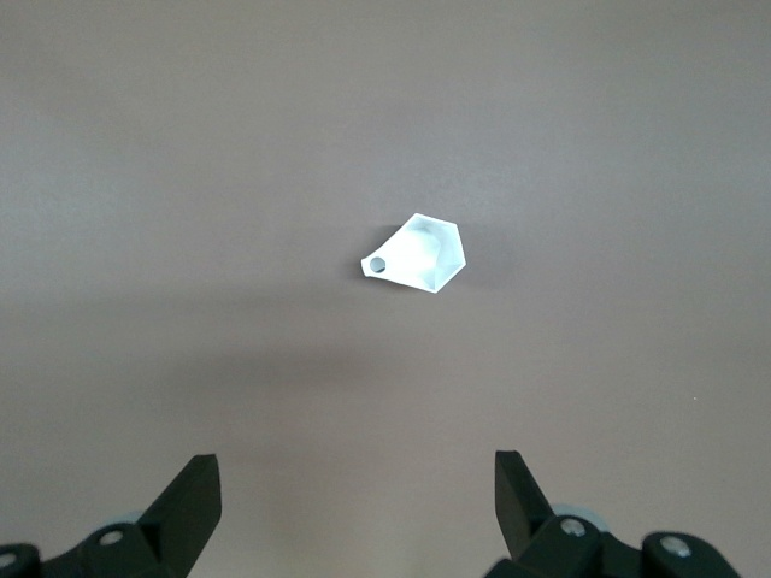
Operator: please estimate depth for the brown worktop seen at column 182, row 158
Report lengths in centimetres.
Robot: The camera sees the brown worktop seen at column 182, row 158 at a depth of 57.6 cm.
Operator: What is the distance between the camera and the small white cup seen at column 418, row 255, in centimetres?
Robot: The range from the camera to the small white cup seen at column 418, row 255 is 54.5 cm.
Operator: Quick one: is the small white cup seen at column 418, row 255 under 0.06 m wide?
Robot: No
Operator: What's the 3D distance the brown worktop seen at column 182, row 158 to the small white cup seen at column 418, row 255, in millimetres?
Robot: Between the brown worktop seen at column 182, row 158 and the small white cup seen at column 418, row 255, the distance is 318 mm.
